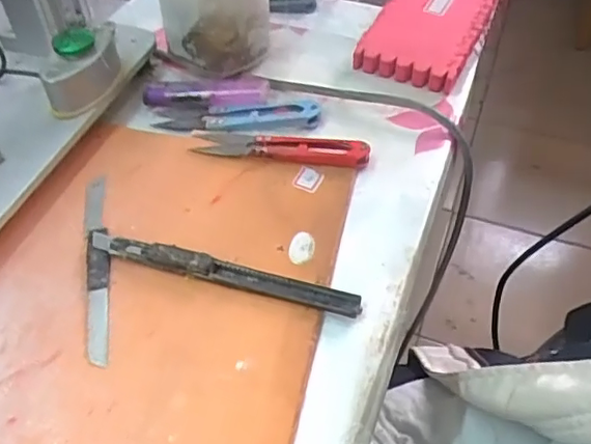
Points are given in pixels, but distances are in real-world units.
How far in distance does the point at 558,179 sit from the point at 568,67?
45.9 cm

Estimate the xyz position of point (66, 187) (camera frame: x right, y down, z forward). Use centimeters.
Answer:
(-12.6, -1.9, 32.9)

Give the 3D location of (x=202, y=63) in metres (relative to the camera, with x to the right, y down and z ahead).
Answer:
(-0.059, -0.101, 0.380)

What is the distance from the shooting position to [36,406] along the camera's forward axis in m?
0.250

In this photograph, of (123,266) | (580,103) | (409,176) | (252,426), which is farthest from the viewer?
(580,103)

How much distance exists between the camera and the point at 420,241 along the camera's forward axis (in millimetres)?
310

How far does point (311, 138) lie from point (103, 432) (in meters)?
0.191

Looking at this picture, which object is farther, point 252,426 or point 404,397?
point 404,397

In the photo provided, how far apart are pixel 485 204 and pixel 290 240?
1.090m

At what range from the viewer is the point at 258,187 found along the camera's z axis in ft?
1.078

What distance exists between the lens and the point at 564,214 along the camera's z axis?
1286 millimetres

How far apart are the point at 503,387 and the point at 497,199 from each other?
1041 millimetres

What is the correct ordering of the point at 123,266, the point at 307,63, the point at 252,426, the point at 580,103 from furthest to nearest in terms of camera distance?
1. the point at 580,103
2. the point at 307,63
3. the point at 123,266
4. the point at 252,426

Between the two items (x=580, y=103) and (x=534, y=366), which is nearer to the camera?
(x=534, y=366)

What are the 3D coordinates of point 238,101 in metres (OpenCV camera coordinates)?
(-0.035, -0.074, 0.365)

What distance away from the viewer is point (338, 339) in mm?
271

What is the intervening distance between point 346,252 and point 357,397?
7.5 centimetres

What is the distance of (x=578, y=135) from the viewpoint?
66.36 inches

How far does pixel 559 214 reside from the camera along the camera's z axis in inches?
50.50

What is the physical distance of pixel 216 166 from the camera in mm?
337

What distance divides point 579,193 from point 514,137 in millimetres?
179

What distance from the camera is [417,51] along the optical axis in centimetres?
38.4
